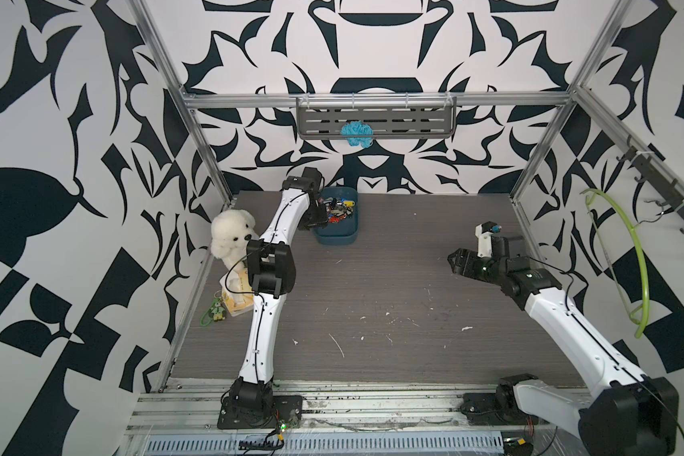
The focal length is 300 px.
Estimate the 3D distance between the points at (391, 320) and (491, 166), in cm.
70.1
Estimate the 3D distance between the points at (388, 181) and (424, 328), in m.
0.59
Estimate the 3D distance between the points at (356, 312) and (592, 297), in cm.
70.6
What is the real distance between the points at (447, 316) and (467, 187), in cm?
57.8
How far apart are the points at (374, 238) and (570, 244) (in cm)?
62.9
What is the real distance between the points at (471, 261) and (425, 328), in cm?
27.5
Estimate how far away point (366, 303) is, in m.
0.94
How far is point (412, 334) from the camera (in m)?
0.89
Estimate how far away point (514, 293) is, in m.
0.58
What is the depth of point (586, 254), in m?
0.90
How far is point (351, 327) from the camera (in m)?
0.90
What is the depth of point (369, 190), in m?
1.25
